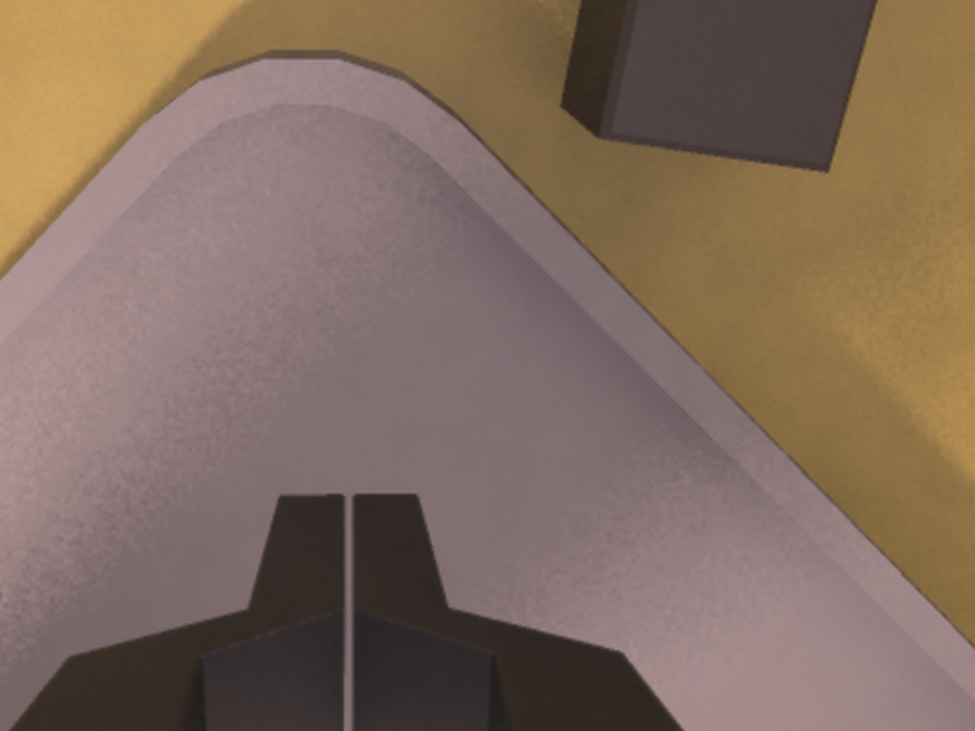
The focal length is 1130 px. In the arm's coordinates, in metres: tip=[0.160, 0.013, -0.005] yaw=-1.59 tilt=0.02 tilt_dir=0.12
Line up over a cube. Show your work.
Cube: at (724, 22)
Going straight down, the gripper lands at: (350, 414)
Error right in the picture ≈ 0.049 m
Error up in the picture ≈ 0.069 m
Picture right, in the arm's axes = (cos(yaw), sin(yaw)) = (cos(-1.59), sin(-1.59)) = (-0.019, -1.000)
Picture up, in the arm's axes = (-sin(yaw), cos(yaw)) = (1.000, -0.019)
Move = error right × picture right + error up × picture up = 0.049 × (-0.019, -1.000) + 0.069 × (1.000, -0.019) = (0.068, -0.050) m
Goal = tip + move = (0.160, 0.013) + (0.068, -0.050) = (0.228, -0.037) m
Length of the move = √(0.068² + (-0.050)²) = 0.084 m
Already lined up (within 0.02 m)? 0.084 ≥ 0.02, so no
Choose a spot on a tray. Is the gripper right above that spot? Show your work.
Tray: at (314, 376)
Going straight down, the gripper lands at: (350, 414)
Error right in the picture ≈ -0.007 m
Error up in the picture ≈ 0.007 m
Picture right, in the arm's axes = (cos(yaw), sin(yaw)) = (cos(-1.59), sin(-1.59)) = (-0.019, -1.000)
Picture up, in the arm's axes = (-sin(yaw), cos(yaw)) = (1.000, -0.019)
Move = error right × picture right + error up × picture up = -0.007 × (-0.019, -1.000) + 0.007 × (1.000, -0.019) = (0.007, 0.007) m
Goal = tip + move = (0.160, 0.013) + (0.007, 0.007) = (0.167, 0.020) m
Length of the move = √(0.007² + 0.007²) = 0.010 m
Lined up (within 0.02 m)? 0.010 < 0.02, so yes
